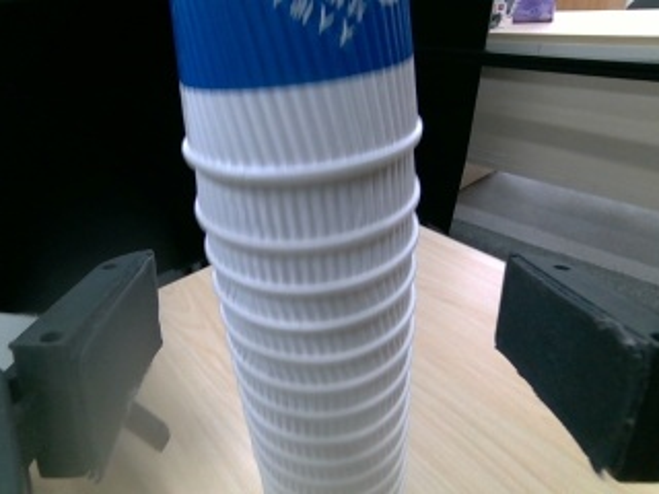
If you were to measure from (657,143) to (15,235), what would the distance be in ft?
5.987

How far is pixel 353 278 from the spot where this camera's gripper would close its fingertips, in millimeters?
28

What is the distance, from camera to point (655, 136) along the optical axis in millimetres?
1382

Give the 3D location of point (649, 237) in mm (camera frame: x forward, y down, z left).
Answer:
(1735, -34, -1159)

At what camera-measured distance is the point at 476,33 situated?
1.273 m

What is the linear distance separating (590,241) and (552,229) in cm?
14.1

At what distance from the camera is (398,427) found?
7.66 inches

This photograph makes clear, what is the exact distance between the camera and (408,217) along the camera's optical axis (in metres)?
0.147

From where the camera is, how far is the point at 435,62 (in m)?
1.236

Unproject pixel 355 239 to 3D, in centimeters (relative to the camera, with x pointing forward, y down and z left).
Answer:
(13.2, -0.2, -0.7)

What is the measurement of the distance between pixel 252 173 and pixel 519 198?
2.172m

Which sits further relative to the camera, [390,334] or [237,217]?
[390,334]

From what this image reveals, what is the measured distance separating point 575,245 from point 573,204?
307mm

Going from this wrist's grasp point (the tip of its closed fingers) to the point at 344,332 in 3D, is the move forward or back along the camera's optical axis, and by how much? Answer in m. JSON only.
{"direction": "forward", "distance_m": 0.036}

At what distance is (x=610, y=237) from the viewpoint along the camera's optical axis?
177.2 centimetres

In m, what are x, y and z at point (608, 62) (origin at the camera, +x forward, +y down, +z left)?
(1.056, -0.413, -0.620)

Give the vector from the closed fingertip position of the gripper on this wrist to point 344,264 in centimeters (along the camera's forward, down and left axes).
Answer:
(2.3, -0.1, -0.6)

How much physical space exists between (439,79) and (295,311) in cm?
126.4

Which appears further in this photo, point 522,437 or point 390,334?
point 522,437

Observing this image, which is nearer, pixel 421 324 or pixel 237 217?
pixel 237 217

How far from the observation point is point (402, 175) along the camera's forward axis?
13.7 cm

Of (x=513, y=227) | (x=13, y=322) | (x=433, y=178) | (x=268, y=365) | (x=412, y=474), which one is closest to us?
(x=268, y=365)

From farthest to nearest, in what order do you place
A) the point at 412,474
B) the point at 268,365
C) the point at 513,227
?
the point at 513,227, the point at 412,474, the point at 268,365

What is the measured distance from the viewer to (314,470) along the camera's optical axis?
0.183m

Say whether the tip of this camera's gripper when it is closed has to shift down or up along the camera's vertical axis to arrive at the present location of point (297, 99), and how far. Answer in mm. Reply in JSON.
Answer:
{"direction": "up", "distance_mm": 43}

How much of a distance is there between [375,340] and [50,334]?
0.111 m

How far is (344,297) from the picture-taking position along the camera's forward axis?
142 mm
